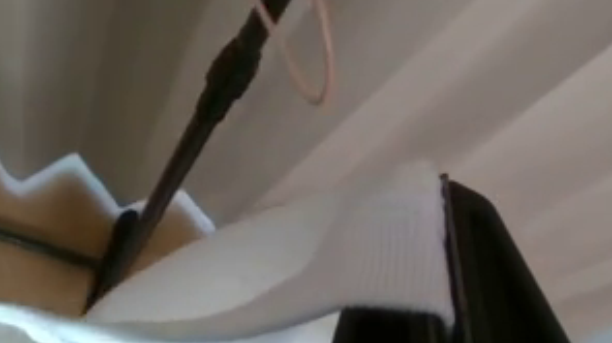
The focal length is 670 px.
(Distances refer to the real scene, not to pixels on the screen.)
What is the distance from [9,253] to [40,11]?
18.14 inches

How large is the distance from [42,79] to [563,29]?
70.7cm

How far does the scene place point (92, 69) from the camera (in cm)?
96.4

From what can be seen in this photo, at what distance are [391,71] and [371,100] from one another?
6.1 cm

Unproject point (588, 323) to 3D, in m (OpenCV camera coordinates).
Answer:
(0.542, 0.291, 1.211)

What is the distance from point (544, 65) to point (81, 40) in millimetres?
586

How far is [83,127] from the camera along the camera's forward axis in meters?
1.106

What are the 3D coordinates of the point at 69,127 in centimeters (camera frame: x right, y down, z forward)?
(-37.7, -6.9, 112.4)

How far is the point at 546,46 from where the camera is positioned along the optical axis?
710 mm

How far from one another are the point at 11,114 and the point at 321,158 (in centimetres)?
47.4

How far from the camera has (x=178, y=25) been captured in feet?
2.705

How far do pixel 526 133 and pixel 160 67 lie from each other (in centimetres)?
48.0

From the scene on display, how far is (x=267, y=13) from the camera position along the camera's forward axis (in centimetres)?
44.7

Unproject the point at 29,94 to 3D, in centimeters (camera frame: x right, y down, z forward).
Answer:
(-39.2, -10.8, 101.0)

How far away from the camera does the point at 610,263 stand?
1.022 metres

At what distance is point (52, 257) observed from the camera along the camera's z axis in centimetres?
117.3

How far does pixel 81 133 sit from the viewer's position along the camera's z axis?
3.709 feet

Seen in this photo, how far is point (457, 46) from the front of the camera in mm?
746
